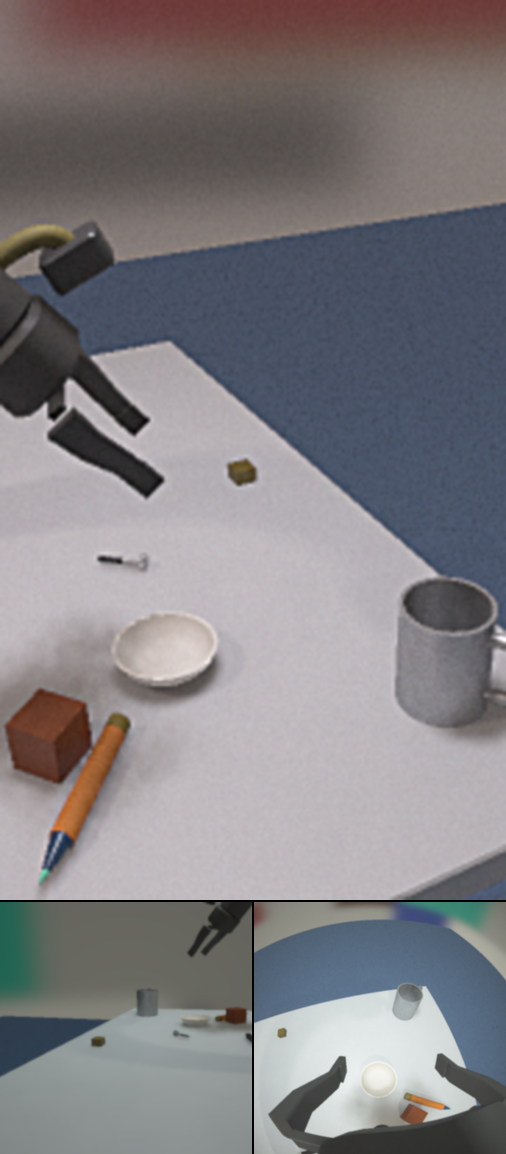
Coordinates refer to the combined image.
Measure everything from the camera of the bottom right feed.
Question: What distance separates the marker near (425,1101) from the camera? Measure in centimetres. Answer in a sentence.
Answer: In camera coordinates, the marker near (425,1101) has a depth of 24.3 cm.

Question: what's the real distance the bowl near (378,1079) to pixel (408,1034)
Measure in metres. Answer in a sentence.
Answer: The bowl near (378,1079) and pixel (408,1034) sit about 0.137 m from each other.

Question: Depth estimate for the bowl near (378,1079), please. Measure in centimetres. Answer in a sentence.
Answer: The bowl near (378,1079) has a depth from the camera of 27.3 cm.

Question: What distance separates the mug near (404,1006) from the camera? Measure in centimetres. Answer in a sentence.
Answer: From the lens, the mug near (404,1006) is about 30.1 cm away.

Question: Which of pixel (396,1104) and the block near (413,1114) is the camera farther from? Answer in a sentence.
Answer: When pixel (396,1104) and the block near (413,1114) are compared by camera distance, the farther is pixel (396,1104).

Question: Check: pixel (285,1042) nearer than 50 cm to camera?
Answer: Yes

